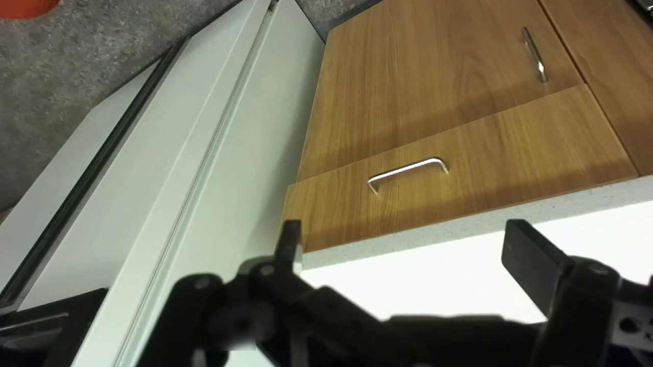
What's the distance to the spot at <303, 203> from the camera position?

About 62.6 centimeters.

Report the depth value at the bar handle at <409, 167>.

About 51.3 centimeters.

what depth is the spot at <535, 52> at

About 51.6 centimeters.

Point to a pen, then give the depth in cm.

I don't see the pen anywhere in the frame.

